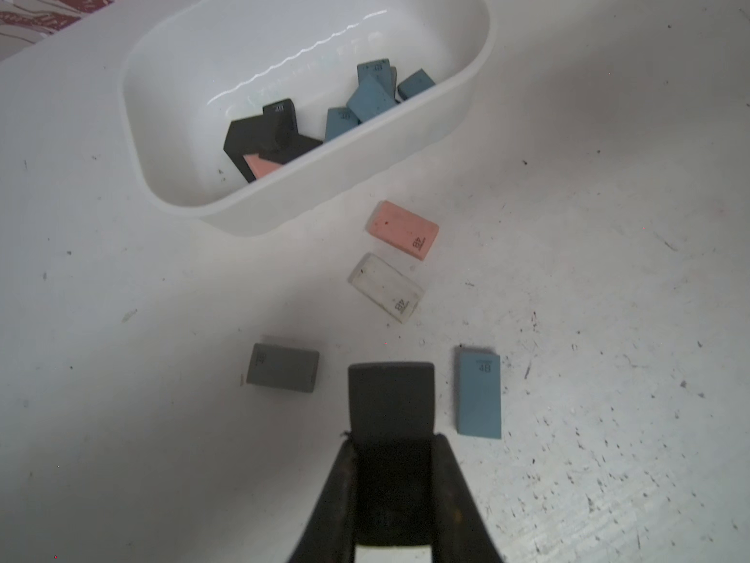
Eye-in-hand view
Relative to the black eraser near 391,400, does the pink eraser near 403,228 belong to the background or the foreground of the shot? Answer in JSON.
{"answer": "the background"}
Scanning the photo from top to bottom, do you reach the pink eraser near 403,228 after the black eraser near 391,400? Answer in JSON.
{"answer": "no"}
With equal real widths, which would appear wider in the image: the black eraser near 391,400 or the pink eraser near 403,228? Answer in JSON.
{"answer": "the black eraser"}
